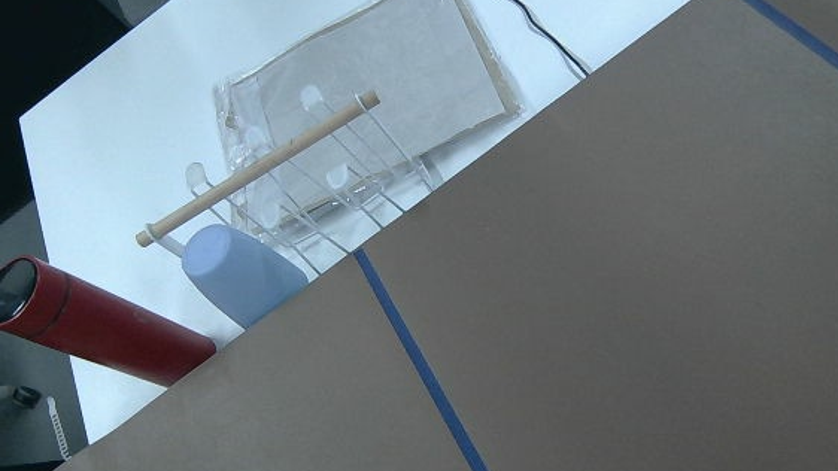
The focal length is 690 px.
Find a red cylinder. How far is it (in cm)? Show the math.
Pixel: (51, 309)
Edge pixels: (90, 359), (113, 295)
Span in pixels = sqrt((113 - 90)**2 + (359 - 295)**2) = 68 px
Real span ~ 5.9 cm
Depth = focal length * real span / span in pixels = 690 * 5.9 / 68 = 59.9 cm
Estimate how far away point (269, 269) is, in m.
0.625
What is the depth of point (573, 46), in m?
0.769
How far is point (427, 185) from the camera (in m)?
0.735
